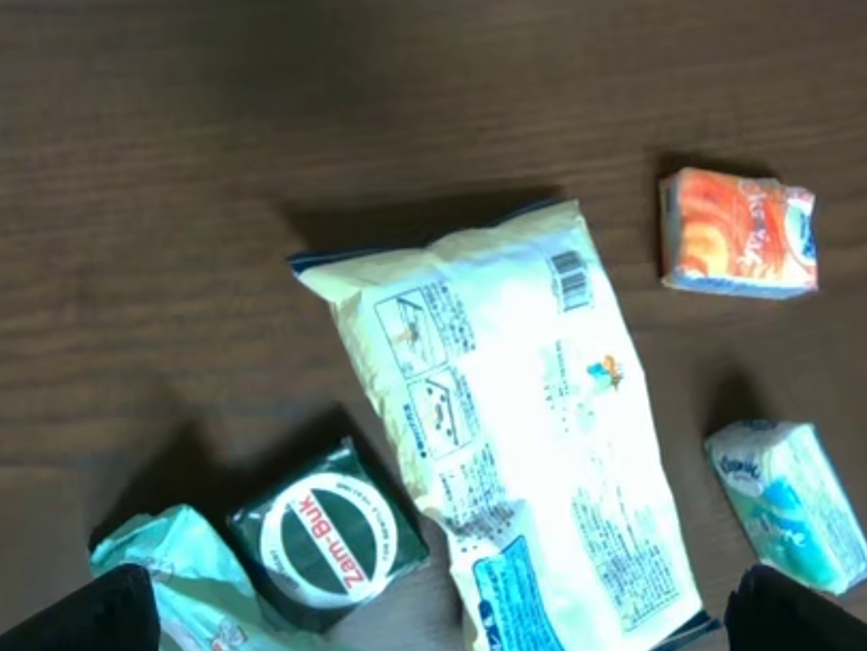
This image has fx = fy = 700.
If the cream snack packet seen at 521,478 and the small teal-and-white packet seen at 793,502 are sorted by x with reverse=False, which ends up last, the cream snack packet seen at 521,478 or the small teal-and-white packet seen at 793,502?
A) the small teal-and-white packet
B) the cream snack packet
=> A)
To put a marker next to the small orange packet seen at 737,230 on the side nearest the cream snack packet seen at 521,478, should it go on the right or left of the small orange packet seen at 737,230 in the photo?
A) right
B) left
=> B)
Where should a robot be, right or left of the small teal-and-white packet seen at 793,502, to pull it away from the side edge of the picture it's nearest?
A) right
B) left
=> B)
